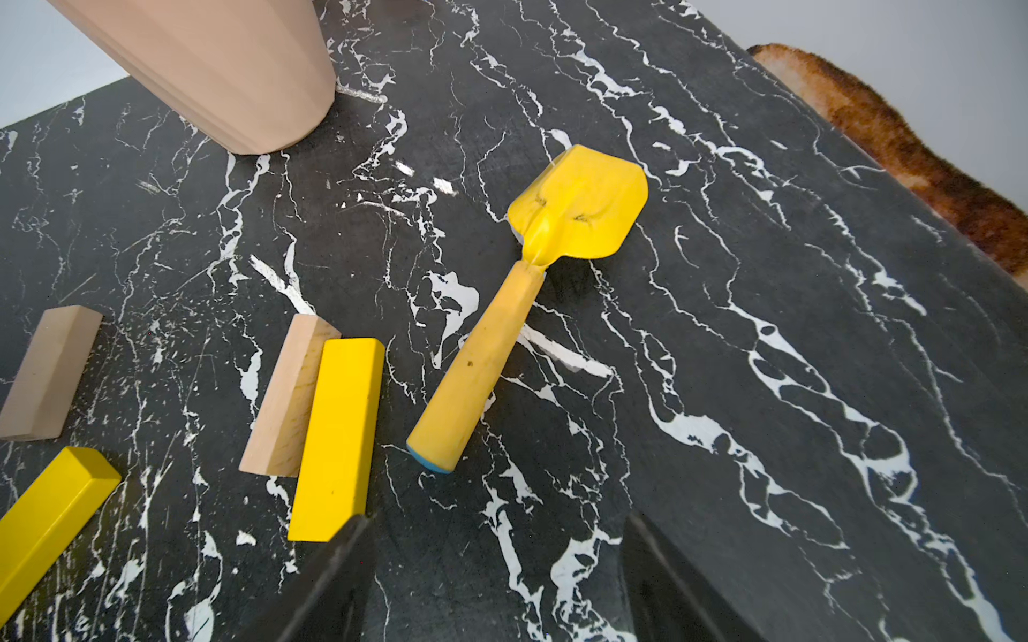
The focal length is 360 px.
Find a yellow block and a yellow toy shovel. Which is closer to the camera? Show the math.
Yellow block: pixel (330, 500), depth ≈ 16.5 cm
Yellow toy shovel: pixel (576, 210), depth ≈ 18.9 cm
Compare the depths: 16.5 < 18.9
Closer: yellow block
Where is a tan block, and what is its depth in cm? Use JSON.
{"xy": [273, 456], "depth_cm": 16.9}
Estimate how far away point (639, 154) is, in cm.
23.3
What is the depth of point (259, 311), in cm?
22.7
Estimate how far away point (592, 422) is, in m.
0.18
